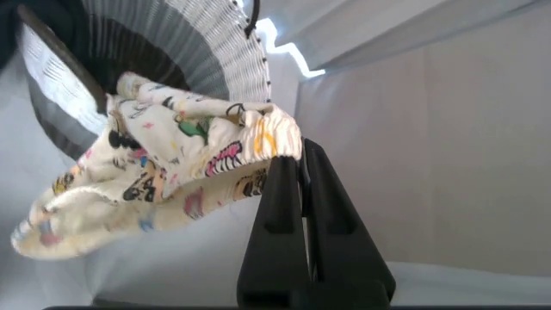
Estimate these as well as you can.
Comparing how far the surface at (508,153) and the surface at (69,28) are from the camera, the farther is the surface at (508,153).
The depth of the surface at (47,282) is 63.6 centimeters.
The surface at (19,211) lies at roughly 61.8 centimeters from the camera.
